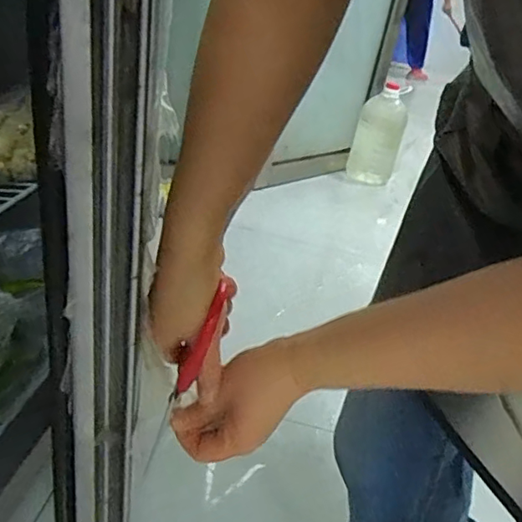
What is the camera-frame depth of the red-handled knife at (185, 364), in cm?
38.7
